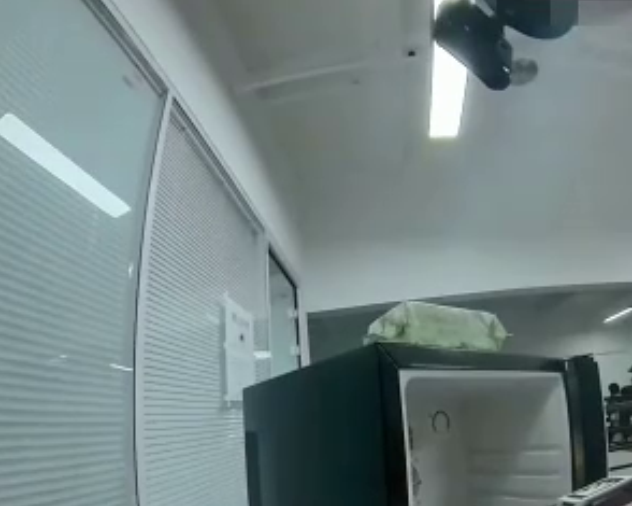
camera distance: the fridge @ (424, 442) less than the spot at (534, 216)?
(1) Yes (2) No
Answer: (1)
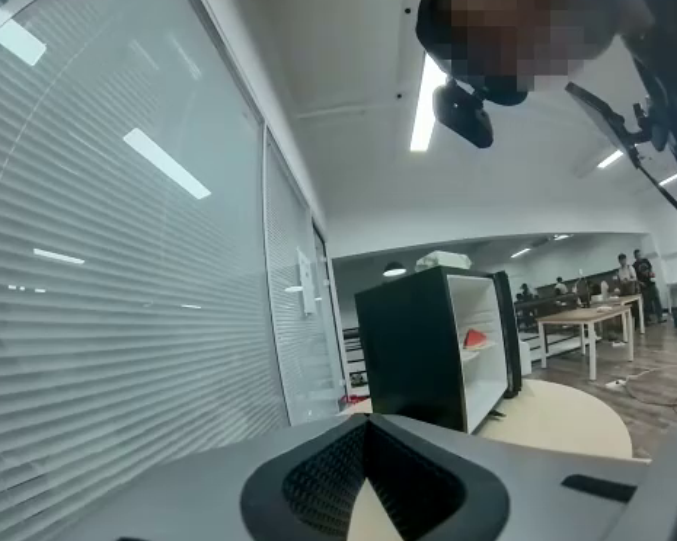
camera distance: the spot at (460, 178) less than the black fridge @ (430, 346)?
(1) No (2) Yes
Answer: (1)
